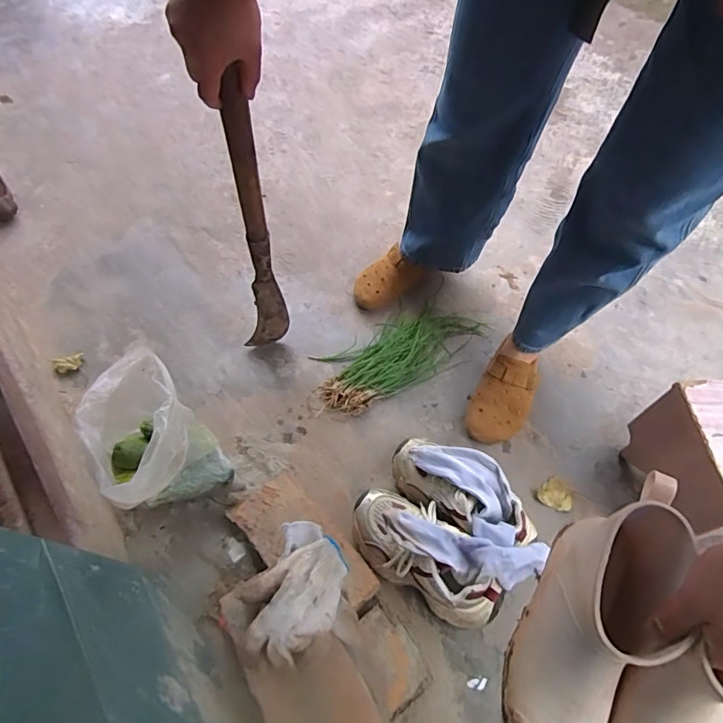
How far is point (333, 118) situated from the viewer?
1.457 meters

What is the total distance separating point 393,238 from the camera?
1151 mm

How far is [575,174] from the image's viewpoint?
1291 millimetres

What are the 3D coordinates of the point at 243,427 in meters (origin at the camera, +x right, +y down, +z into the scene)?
(-0.221, 0.124, 0.896)

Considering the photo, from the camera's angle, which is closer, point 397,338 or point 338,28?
point 397,338

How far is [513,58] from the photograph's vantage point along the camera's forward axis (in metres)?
0.580

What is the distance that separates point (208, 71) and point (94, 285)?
31.33 inches

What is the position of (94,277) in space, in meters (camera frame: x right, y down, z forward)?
(-0.641, -0.202, 1.146)

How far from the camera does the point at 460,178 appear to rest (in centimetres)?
77.3

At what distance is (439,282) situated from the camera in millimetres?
1071

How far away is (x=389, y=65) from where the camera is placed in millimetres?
1653

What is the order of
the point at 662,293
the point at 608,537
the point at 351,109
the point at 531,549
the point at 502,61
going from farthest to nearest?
the point at 351,109, the point at 662,293, the point at 531,549, the point at 502,61, the point at 608,537

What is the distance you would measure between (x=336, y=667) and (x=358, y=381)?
0.483m

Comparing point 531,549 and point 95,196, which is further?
point 95,196

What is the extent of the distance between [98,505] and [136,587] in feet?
0.797

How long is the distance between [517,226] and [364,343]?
0.542m

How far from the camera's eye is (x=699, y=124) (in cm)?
47.5

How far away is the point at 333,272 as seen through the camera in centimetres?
109.8

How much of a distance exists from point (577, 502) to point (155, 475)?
676 mm

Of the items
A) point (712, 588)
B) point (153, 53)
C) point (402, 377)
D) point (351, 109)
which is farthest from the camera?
point (153, 53)

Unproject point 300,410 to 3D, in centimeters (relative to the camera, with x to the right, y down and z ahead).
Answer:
(-11.7, 9.4, 91.2)

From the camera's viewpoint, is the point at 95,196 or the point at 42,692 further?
the point at 95,196

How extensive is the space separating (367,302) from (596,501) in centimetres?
57.0
